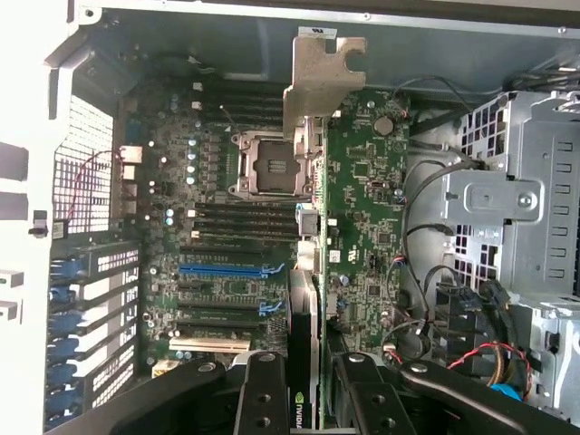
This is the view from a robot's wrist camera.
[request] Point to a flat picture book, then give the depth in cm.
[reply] I can't answer that: there isn't a flat picture book in the photo.
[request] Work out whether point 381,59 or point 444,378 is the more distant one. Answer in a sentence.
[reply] My answer is point 381,59.
